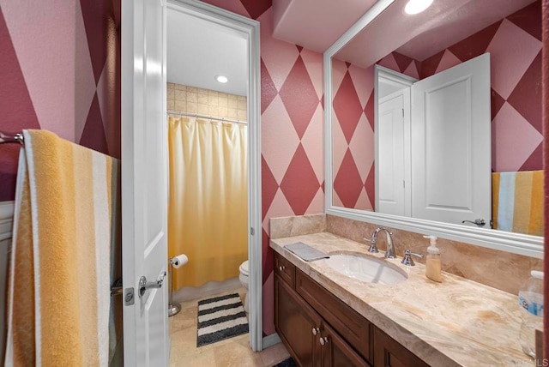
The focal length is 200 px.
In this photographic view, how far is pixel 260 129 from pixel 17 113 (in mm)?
1135

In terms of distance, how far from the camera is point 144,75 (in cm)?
68

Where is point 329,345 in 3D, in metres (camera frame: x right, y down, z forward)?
(0.25, 0.72, 0.90)

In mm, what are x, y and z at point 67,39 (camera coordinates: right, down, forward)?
(-582, -403, 566)

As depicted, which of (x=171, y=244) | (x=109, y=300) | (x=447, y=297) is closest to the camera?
(x=109, y=300)

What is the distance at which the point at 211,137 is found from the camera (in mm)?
2398

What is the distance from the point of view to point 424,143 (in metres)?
1.04

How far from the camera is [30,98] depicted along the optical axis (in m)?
0.45

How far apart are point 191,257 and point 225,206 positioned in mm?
666

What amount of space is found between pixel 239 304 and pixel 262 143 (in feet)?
5.44

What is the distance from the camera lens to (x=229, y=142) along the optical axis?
249cm

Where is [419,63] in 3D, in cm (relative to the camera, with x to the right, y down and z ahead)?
(75, -63, 105)

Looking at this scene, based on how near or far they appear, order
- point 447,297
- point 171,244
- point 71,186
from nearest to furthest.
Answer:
point 71,186 → point 447,297 → point 171,244

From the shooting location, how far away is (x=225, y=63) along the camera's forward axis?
6.51 feet

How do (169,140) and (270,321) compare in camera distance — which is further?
(169,140)

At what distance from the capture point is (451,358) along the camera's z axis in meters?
0.46

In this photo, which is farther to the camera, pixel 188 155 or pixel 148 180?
pixel 188 155

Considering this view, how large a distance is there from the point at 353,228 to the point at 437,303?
2.46ft

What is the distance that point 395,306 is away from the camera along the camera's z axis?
0.66 m

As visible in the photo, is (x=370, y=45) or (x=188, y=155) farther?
(x=188, y=155)

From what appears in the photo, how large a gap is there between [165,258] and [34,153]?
32.1 inches

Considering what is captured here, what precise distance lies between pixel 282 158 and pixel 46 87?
3.98 ft

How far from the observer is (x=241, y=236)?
2.50 m
